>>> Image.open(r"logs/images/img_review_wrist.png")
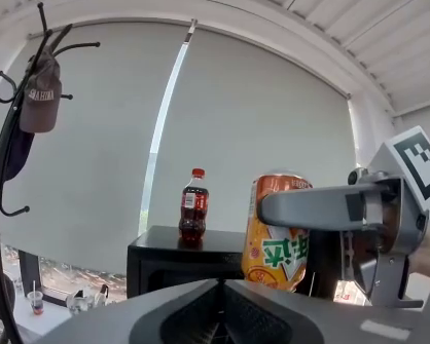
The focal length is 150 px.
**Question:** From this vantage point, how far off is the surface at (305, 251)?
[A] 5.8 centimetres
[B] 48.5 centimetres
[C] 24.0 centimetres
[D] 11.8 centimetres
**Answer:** [D]

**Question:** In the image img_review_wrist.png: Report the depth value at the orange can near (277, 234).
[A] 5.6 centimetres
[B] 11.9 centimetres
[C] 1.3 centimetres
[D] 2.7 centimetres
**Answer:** [B]

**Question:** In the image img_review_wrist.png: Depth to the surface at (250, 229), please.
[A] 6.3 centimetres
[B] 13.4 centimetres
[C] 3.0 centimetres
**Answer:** [B]

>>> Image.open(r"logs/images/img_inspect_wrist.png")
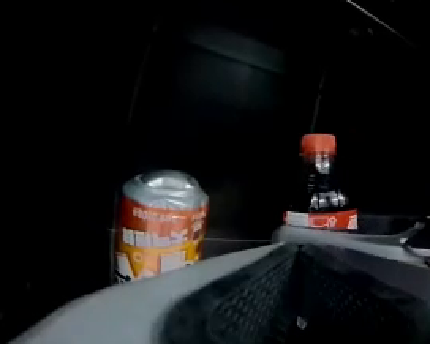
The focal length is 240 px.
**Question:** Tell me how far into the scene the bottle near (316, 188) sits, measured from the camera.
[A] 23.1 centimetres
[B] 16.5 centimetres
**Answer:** [B]

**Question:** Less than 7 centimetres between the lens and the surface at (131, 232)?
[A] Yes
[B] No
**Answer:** [B]

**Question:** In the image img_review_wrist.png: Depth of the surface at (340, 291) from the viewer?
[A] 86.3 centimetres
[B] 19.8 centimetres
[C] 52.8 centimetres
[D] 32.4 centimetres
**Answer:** [A]

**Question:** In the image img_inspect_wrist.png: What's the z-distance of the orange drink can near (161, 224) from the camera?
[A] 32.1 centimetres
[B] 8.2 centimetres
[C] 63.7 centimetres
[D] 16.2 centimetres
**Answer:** [D]

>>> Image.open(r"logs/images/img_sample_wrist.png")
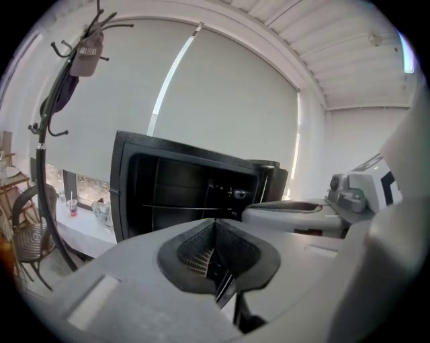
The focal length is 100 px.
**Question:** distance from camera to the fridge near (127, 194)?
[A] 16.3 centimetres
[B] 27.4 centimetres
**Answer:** [A]

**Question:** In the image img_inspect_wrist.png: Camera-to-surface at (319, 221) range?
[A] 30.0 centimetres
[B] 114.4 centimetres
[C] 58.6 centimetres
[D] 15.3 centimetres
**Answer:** [D]

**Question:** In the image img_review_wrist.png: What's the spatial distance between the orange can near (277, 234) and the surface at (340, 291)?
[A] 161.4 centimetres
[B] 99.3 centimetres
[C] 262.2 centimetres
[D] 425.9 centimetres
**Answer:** [A]

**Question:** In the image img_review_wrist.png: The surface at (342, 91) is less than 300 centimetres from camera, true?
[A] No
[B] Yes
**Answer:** [B]

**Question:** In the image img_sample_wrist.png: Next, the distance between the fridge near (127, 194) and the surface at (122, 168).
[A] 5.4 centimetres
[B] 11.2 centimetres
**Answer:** [A]

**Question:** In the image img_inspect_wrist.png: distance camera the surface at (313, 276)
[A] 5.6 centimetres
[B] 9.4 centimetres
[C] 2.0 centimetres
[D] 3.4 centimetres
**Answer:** [B]

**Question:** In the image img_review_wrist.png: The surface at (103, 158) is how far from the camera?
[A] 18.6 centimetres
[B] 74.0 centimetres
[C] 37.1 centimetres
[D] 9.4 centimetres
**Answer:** [B]

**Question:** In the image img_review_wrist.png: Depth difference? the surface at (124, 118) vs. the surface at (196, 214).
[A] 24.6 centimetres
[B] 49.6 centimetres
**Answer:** [B]

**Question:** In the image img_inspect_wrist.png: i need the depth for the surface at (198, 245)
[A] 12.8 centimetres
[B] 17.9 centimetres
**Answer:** [B]

